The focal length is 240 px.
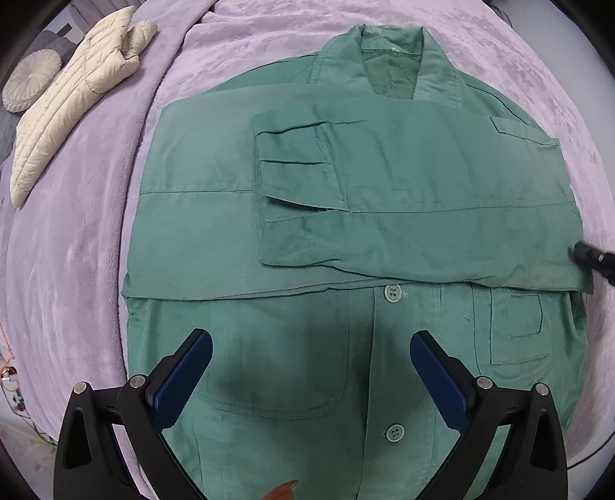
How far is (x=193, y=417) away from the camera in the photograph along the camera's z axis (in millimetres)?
142

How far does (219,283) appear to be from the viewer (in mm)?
158

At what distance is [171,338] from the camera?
6.12 inches

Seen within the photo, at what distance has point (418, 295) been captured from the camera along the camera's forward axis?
0.154 meters

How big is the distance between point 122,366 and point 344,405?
21.3cm

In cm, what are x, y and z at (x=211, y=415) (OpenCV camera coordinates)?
(-7.5, 11.7, 14.4)

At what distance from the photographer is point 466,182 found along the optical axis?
0.146 m

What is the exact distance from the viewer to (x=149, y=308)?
0.161 metres

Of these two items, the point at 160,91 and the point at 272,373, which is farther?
the point at 160,91

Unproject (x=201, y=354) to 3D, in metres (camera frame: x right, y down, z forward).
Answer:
(-0.048, 0.041, 0.093)

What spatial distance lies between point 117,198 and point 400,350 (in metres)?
0.296

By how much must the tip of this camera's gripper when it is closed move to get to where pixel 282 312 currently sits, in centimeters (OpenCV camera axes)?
(-1.8, -0.1, 2.8)

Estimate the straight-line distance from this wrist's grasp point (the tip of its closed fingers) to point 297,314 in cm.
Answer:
2.8

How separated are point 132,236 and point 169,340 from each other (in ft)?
0.316

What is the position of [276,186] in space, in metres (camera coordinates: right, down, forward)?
(-0.023, -0.053, 0.160)

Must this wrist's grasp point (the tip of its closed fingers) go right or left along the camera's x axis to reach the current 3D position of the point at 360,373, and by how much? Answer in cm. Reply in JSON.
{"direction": "right", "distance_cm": 3.5}

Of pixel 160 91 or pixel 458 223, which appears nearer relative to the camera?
pixel 458 223

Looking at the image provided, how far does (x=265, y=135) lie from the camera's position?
0.539 ft

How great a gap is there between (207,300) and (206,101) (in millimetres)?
187

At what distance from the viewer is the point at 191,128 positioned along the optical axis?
0.577 ft

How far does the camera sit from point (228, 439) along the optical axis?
5.43 inches

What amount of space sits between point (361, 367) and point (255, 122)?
203 millimetres

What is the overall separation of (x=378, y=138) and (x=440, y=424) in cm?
22.3

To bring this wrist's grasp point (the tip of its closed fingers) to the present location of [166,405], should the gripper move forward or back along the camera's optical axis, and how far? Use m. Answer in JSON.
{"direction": "back", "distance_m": 0.071}

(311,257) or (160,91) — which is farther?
(160,91)
